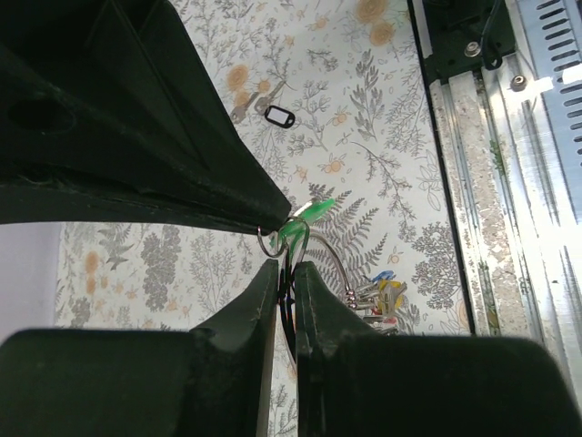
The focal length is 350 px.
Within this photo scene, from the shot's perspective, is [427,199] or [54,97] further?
[427,199]

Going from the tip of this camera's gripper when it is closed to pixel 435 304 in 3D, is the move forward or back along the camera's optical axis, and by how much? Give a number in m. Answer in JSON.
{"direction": "forward", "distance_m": 0.182}

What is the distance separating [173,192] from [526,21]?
1.274ft

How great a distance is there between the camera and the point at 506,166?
1.044ft

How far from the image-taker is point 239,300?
3.82 inches

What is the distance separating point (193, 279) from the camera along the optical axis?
0.492m

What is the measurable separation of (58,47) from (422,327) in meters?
0.338

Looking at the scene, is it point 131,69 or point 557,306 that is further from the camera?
point 557,306

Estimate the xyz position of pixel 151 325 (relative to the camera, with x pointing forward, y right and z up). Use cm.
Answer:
(52.0, -21.0, -15.1)

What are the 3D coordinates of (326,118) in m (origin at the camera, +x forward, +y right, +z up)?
(0.422, 0.040, 0.125)

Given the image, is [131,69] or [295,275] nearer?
[131,69]

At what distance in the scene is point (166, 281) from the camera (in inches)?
20.41

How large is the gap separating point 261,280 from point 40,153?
6.8cm

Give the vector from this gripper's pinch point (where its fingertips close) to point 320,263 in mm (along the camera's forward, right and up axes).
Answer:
(248, 34, -26)

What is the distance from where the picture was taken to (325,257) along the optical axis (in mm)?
396

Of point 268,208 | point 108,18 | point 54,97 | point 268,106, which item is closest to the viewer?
point 54,97

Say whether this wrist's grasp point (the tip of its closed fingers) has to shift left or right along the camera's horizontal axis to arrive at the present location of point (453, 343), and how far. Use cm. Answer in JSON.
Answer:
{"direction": "right", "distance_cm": 1.9}

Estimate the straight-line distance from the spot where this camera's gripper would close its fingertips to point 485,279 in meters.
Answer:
0.242

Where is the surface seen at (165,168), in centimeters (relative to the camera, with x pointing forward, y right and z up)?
(8.3, -3.0, 1.3)

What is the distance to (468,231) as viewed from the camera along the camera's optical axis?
12.83 inches

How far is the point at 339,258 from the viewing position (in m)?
0.386

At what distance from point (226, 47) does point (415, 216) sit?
0.383m

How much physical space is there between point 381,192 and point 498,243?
0.120 meters

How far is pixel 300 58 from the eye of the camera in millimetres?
456

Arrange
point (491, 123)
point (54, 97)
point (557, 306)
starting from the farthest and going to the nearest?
point (491, 123), point (557, 306), point (54, 97)

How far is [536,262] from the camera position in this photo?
0.295 meters

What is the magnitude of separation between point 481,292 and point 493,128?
0.152 m
